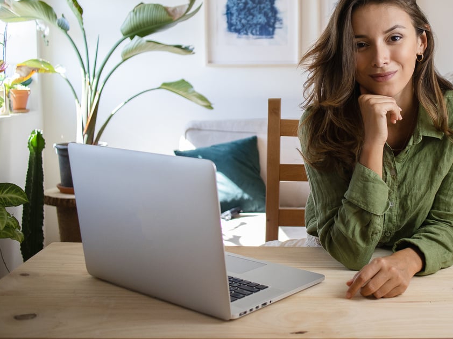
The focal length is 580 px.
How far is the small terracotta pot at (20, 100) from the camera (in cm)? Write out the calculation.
Opposite edges: (20, 89), (20, 112)
Actual span ≈ 13.1 cm
Span in pixels = 112 − 89 = 23 px
Distance = focal length × actual span / span in pixels = 580 × 13.1 / 23 = 330.3 cm
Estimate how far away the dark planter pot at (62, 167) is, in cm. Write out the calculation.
Opposite edges: (61, 142), (65, 187)
Actual span ≈ 23.4 cm
Span in pixels = √((65 − 61)² + (187 − 142)²) = 45 px
Distance = focal length × actual span / span in pixels = 580 × 23.4 / 45 = 301.6 cm
